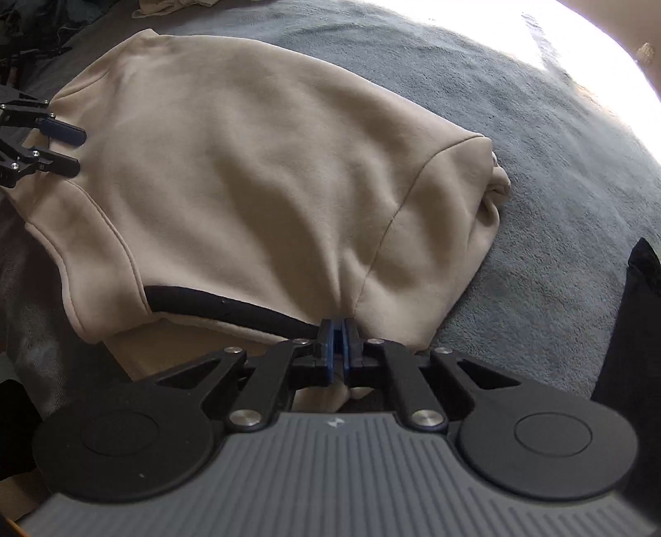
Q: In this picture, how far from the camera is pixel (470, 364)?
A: About 8 centimetres
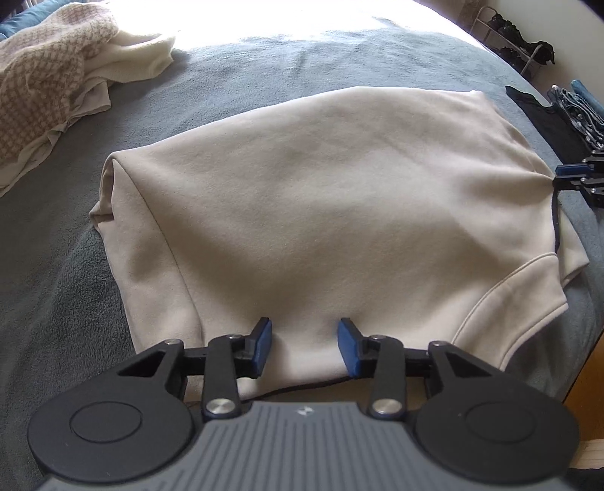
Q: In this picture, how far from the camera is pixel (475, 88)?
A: About 36 centimetres
